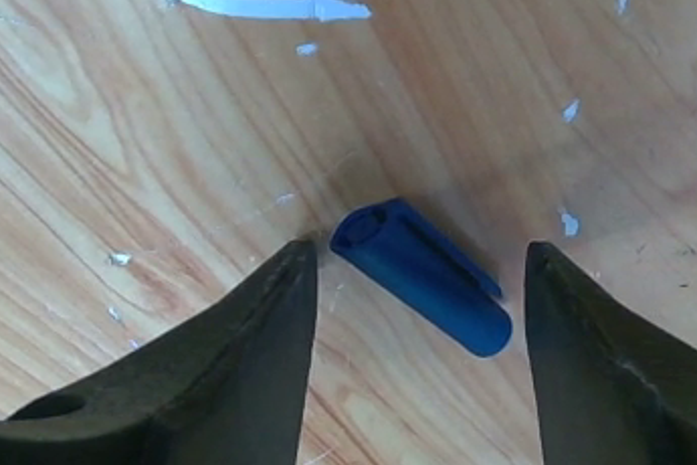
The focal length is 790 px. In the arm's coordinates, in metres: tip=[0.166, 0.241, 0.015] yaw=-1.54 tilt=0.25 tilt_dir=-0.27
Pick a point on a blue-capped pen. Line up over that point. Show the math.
Blue-capped pen: at (384, 239)
Where the gripper would land: (392, 256)
Error right in the image ≈ -0.001 m
Error up in the image ≈ 0.008 m
Image right, in the arm's axes = (cos(yaw), sin(yaw)) = (cos(-1.54), sin(-1.54)) = (0.031, -1.000)
Image up, in the arm's axes = (-sin(yaw), cos(yaw)) = (1.000, 0.031)
Move = error right × image right + error up × image up = -0.001 × (0.031, -1.000) + 0.008 × (1.000, 0.031) = (0.008, 0.001) m
New position = tip + move = (0.166, 0.241) + (0.008, 0.001) = (0.174, 0.242) m
Length of the move = √(0.008² + 0.001²) = 0.008 m
Lined up to begin with (within 0.02 m)? 0.008 < 0.02, so yes
